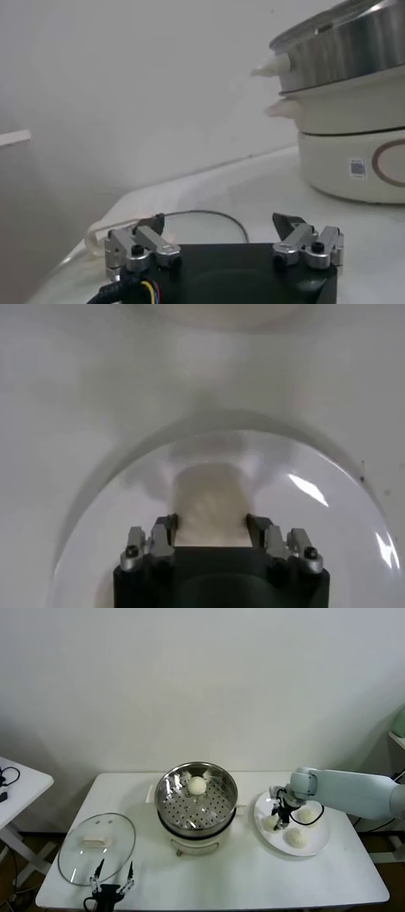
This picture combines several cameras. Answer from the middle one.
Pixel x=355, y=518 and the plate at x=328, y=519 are 2.5 cm apart.
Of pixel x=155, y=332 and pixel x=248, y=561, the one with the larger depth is pixel x=155, y=332.
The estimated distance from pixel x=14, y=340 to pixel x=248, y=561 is 27.8 cm.
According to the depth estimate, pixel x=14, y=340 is 24.7 cm from the camera.
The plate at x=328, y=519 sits 26.3 cm from the camera.
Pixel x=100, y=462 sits 25.1 cm from the camera.
